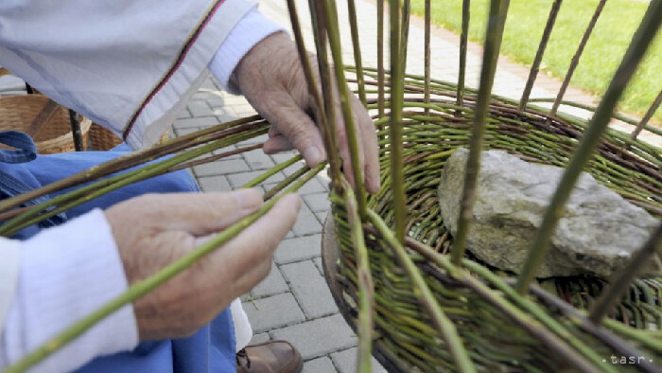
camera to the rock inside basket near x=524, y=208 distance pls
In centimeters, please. 73.3 cm.
